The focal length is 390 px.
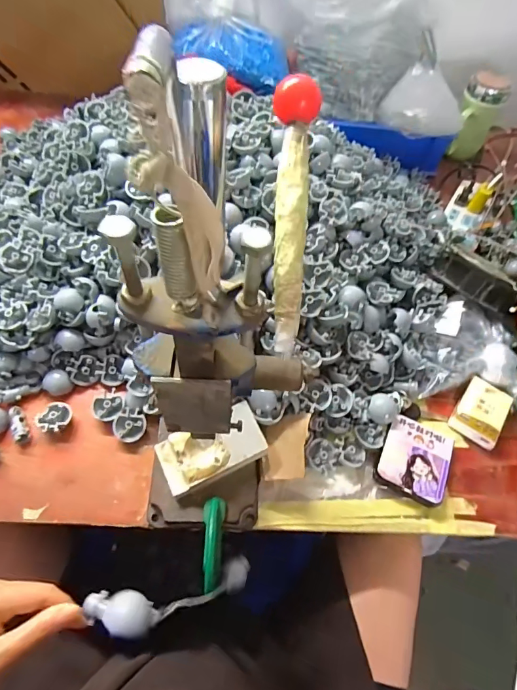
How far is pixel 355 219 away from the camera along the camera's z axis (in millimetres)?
532

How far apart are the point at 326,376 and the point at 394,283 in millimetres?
165

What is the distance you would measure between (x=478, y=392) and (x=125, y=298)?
0.475 metres

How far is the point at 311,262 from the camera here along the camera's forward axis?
46.8 cm

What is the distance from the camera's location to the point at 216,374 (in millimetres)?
257

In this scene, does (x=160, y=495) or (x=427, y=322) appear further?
(x=427, y=322)

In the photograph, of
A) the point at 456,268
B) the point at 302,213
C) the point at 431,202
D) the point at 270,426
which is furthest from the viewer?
the point at 431,202

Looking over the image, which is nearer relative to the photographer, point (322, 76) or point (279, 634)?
point (279, 634)

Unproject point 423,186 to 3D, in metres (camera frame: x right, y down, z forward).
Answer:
(0.317, -0.305, 0.757)

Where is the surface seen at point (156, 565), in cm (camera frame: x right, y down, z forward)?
(-19.6, 42.4, 75.4)

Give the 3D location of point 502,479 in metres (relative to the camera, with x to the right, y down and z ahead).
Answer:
(0.295, 0.163, 0.476)

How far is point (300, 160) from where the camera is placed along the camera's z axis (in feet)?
0.969

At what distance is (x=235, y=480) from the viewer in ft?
1.392

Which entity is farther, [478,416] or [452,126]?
[452,126]

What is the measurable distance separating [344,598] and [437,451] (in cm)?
20.9

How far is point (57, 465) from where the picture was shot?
1.481 ft

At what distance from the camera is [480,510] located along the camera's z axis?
45.6cm

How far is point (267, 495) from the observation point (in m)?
0.446

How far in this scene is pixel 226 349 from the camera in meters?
0.265

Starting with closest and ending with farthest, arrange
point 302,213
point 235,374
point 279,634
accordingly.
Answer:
point 235,374
point 302,213
point 279,634

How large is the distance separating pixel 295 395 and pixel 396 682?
0.337 metres

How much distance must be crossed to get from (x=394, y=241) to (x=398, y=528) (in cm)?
37.0

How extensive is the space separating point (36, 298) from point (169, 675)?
1.563 ft
